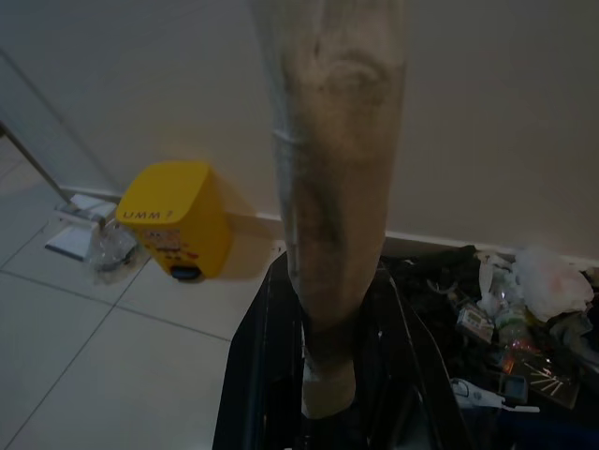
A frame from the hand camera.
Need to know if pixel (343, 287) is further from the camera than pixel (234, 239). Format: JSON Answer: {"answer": false}
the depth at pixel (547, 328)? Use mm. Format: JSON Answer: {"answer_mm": 707}
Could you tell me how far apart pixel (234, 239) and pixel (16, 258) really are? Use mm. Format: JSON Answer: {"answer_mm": 788}
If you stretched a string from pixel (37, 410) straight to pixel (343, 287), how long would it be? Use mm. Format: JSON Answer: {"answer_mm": 1120}
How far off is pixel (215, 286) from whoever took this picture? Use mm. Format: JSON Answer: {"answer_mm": 1012}
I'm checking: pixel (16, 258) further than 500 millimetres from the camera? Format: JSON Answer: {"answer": true}
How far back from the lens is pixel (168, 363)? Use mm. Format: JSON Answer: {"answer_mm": 894}
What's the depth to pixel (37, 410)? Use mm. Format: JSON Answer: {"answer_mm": 885}
